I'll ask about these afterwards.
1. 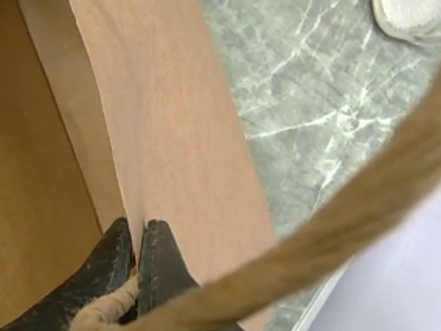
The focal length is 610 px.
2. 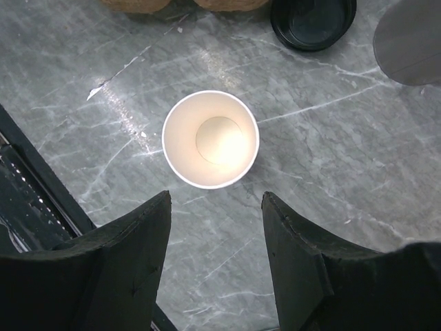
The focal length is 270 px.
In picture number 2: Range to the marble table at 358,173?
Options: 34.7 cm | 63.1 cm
34.7 cm
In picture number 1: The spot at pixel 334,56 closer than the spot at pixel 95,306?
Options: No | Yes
No
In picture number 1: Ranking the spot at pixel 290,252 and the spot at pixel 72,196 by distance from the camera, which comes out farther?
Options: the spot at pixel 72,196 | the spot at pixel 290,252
the spot at pixel 72,196
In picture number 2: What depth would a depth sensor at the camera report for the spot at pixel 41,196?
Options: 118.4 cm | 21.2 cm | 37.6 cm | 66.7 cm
37.6 cm
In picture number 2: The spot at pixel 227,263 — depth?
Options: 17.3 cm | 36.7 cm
36.7 cm
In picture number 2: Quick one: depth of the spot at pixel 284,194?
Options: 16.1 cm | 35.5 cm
35.5 cm
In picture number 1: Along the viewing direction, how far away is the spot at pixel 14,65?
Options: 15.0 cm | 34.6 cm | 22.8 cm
34.6 cm
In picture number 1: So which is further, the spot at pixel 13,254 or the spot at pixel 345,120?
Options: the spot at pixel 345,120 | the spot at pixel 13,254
the spot at pixel 345,120
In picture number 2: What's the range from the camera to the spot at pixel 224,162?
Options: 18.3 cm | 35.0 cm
35.0 cm
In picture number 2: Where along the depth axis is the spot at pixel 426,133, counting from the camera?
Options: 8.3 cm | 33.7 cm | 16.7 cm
33.7 cm
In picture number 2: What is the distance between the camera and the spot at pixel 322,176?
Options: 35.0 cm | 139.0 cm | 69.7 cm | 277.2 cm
35.0 cm
